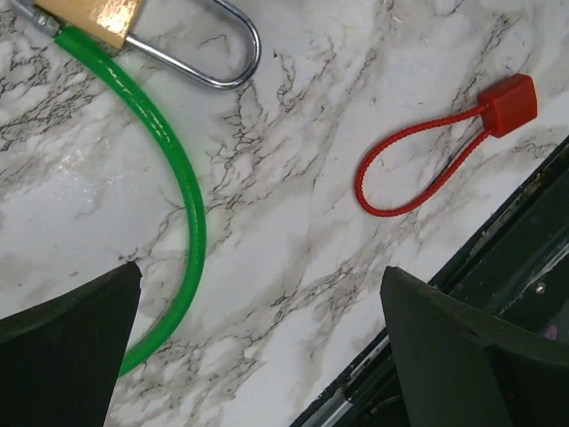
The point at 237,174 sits 271 millimeters from the camera.
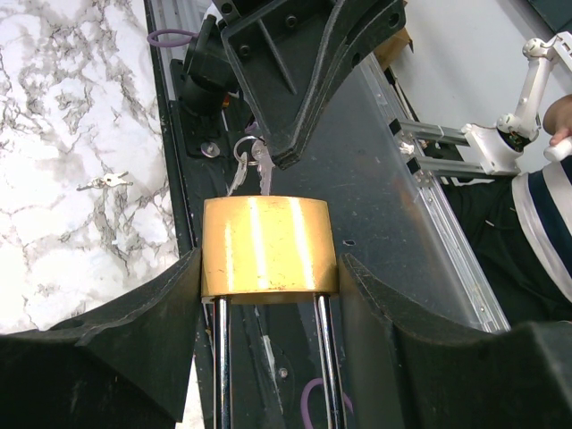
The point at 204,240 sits 148 millimeters from the camera.
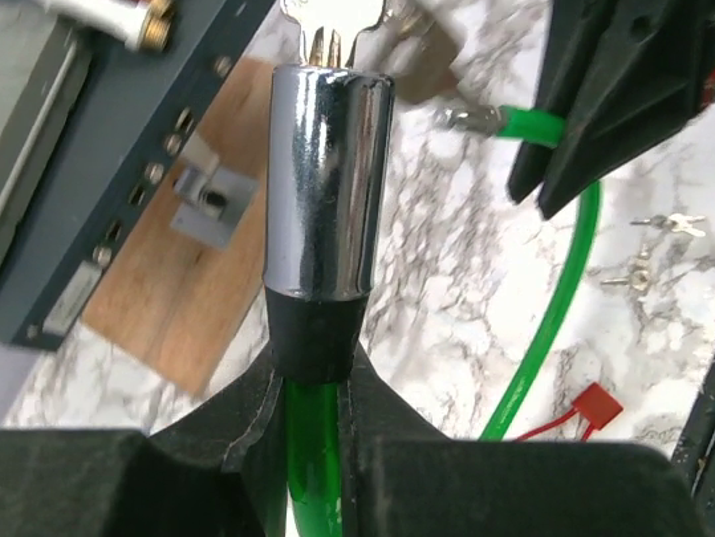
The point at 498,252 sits 569 millimeters from the camera.
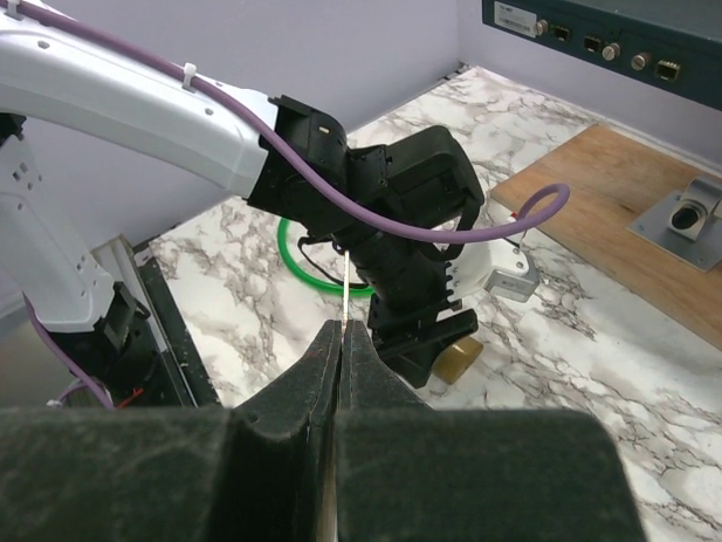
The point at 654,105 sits 655 millimeters from the camera.
